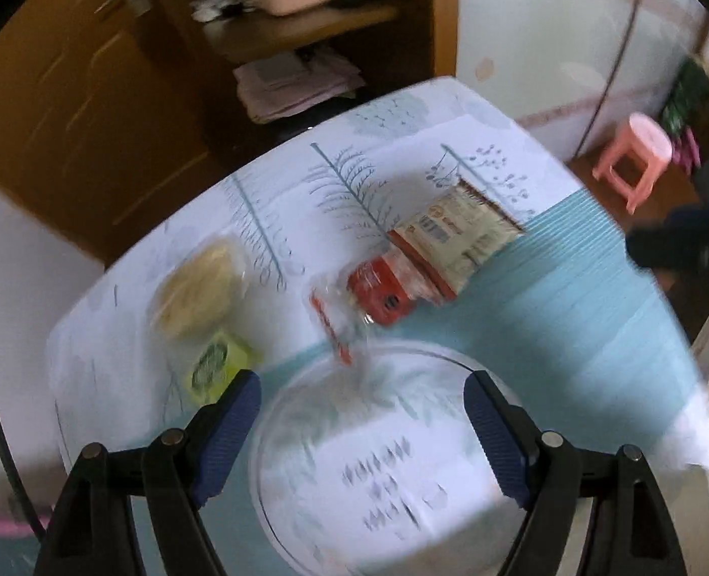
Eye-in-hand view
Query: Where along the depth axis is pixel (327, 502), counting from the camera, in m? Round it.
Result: About 0.18 m.
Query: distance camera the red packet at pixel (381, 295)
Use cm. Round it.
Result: About 19 cm.
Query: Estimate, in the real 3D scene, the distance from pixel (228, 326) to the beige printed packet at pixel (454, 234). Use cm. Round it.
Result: About 19 cm.
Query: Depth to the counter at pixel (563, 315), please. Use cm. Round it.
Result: About 19 cm.
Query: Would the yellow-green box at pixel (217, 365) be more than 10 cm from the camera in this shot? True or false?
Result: True.
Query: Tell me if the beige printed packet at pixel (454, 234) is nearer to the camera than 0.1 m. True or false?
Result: False.
